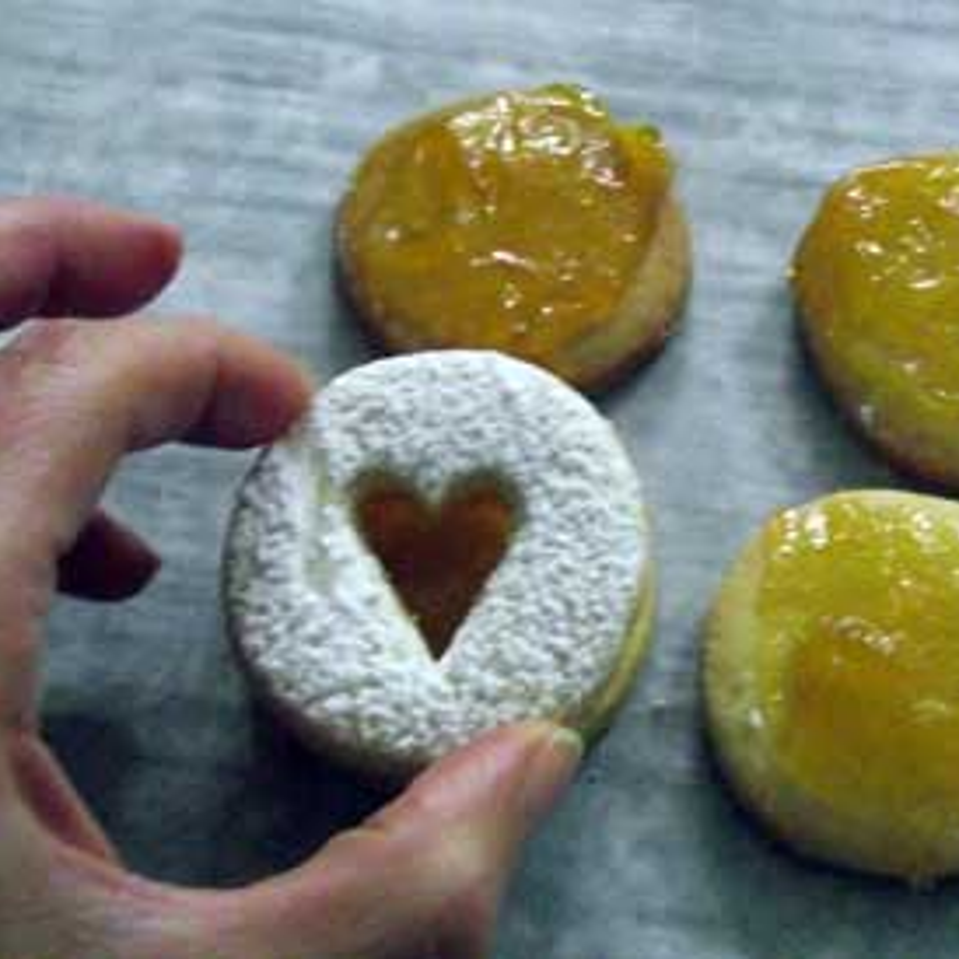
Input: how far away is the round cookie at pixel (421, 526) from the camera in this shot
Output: 35.6 centimeters
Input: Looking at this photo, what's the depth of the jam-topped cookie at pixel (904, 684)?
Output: 35.2 centimeters
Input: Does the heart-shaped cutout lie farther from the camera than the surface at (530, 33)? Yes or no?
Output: No
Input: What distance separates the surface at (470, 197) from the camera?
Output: 38.5 centimeters
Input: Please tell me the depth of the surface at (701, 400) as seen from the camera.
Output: 38.9 centimeters
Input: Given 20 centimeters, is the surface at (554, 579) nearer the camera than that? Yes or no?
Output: No
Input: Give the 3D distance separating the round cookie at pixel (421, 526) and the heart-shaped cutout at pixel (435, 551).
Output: 0.3 centimeters
